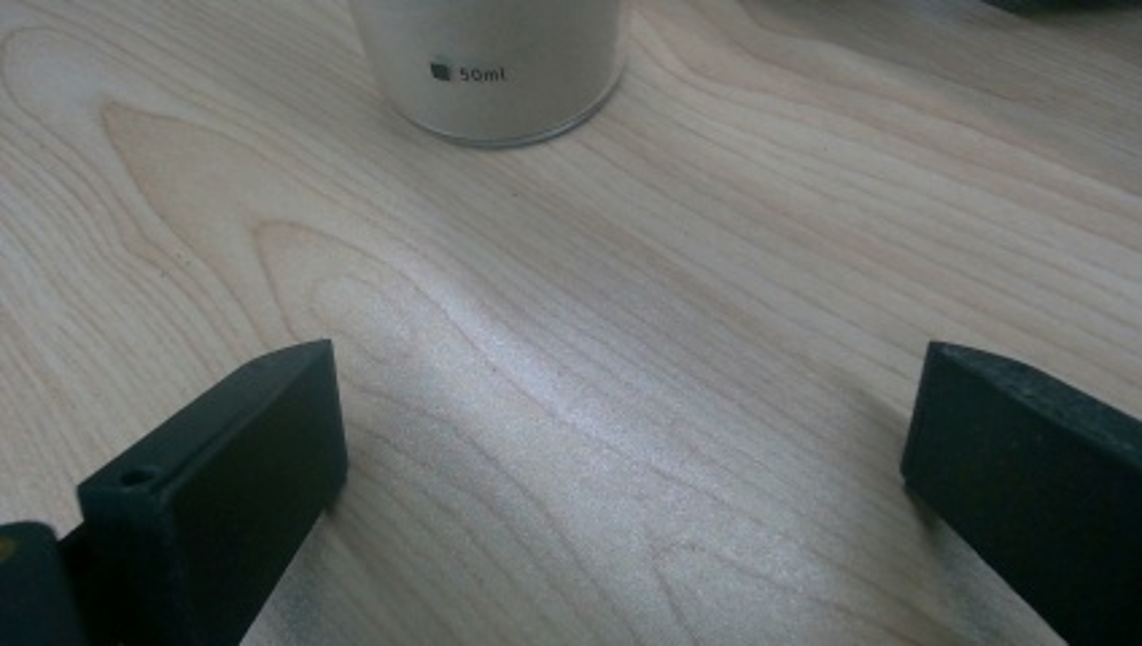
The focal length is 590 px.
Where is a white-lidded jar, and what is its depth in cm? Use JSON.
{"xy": [496, 71], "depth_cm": 11.1}
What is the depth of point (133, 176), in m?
0.126
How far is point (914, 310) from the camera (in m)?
0.107
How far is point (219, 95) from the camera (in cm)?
13.7
